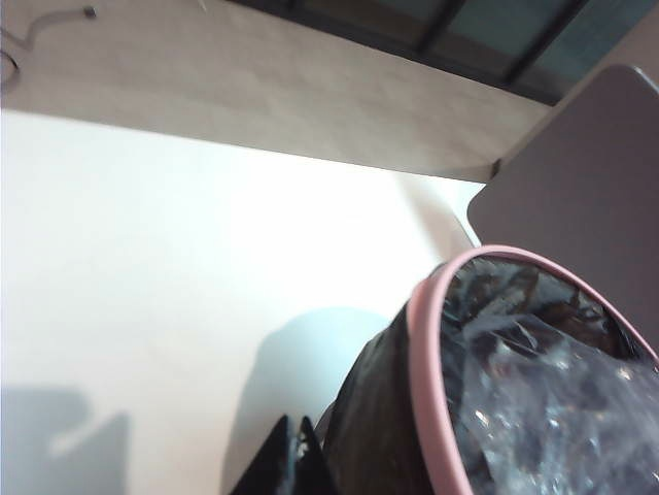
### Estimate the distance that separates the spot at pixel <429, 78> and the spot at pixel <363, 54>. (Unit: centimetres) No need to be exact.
55 cm

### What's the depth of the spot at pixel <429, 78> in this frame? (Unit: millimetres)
3205 mm

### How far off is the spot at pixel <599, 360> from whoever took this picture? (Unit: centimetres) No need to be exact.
27 cm

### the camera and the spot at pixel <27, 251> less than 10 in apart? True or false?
false

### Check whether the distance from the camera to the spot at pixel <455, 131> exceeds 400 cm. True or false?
false

